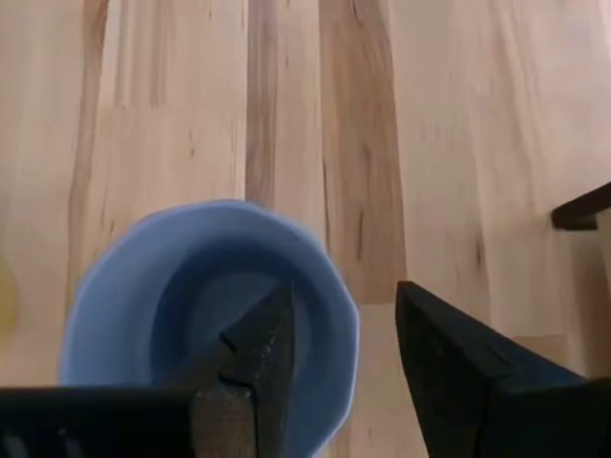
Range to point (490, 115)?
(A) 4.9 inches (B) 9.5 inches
B
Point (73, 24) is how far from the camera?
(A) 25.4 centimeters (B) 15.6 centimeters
A
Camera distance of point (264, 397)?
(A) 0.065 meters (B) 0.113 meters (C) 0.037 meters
A
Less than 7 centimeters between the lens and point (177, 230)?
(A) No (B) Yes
A
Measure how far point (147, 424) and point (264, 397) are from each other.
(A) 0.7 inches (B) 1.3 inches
B
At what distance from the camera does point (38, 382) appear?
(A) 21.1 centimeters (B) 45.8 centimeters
A
